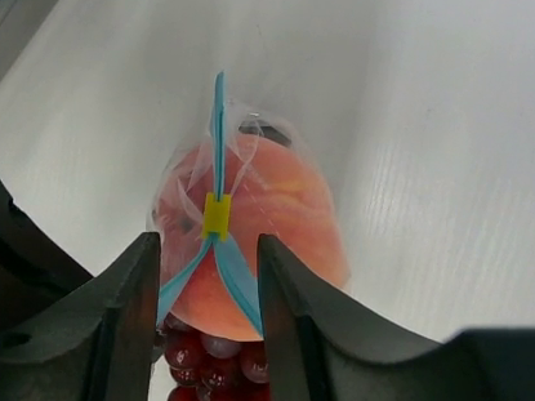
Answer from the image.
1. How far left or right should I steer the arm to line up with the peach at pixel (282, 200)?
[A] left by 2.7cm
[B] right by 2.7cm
B
